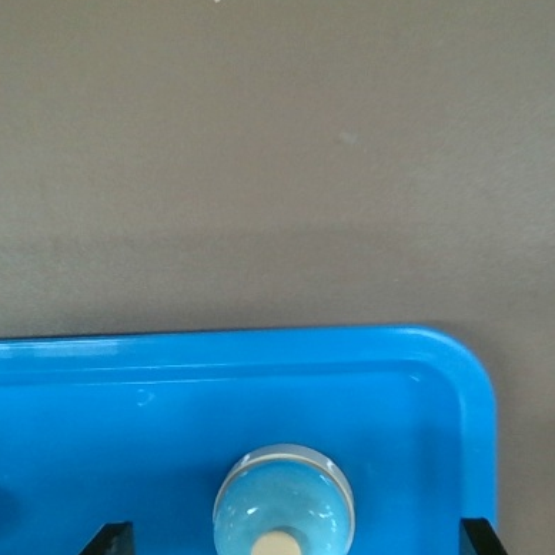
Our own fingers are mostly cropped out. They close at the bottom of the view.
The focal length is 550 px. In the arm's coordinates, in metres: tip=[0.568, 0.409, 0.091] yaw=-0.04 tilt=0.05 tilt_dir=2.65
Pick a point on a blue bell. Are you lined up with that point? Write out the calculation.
Blue bell: at (281, 521)
Spot straight below the gripper: (316, 439)
Gap right in the picture: about -0.012 m
Gap up in the picture: about -0.024 m
Picture right, in the arm's axes = (cos(yaw), sin(yaw)) = (cos(-0.04), sin(-0.04)) = (0.999, -0.040)
Picture up, in the arm's axes = (-sin(yaw), cos(yaw)) = (0.040, 0.999)
Move = gap right * picture right + gap up * picture up = -0.012 * (0.999, -0.040) + (-0.024) * (0.040, 0.999) = (-0.013, -0.023) m
New position = tip + move = (0.568, 0.409) + (-0.013, -0.023) = (0.555, 0.386) m
Length of the move = sqrt((-0.013)^2 + (-0.023)^2) = 0.026 m
Lined up (within 0.02 m)? 0.026 >= 0.02, so no
